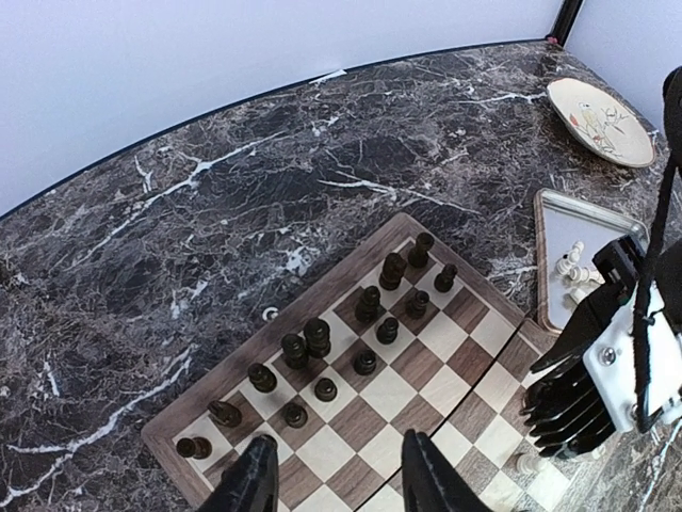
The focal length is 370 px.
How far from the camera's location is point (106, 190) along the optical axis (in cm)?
36.8

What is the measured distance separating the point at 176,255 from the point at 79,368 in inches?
5.71

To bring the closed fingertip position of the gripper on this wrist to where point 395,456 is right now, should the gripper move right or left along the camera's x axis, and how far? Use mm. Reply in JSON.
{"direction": "right", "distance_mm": 42}

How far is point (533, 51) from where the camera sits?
55.3 centimetres

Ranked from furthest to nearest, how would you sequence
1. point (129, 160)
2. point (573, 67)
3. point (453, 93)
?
point (573, 67) → point (453, 93) → point (129, 160)

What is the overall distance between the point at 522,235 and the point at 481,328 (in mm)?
134

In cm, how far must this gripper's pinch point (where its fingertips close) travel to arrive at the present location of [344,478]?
15.6

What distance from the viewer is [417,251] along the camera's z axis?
285 millimetres

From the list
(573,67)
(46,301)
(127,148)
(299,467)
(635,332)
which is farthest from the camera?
(573,67)

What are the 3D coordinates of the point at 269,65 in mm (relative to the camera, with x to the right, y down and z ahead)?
(-85, -258, 443)

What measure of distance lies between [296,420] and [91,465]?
7.58 inches

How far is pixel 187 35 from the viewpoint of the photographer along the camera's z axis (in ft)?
1.151

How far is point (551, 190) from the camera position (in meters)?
0.358

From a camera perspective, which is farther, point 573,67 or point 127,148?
point 573,67

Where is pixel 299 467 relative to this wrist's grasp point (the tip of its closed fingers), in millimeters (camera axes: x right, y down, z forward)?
(-24, 88, 127)

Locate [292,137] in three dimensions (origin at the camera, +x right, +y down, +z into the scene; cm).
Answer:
(-4.5, -13.8, 40.5)

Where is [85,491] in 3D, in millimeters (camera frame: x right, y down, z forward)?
(-208, 198, 216)

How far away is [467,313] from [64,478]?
37.6 centimetres

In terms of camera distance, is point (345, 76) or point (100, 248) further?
point (345, 76)

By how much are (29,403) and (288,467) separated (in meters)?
0.262

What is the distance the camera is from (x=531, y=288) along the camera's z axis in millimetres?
314

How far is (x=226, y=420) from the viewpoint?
0.691 ft

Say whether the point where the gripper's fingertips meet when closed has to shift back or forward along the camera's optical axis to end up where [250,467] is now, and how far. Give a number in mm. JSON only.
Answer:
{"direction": "back", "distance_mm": 18}

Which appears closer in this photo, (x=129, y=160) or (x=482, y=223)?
(x=482, y=223)

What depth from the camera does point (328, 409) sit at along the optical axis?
0.790 feet

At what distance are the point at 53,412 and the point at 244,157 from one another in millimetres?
330

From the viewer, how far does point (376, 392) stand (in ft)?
0.810
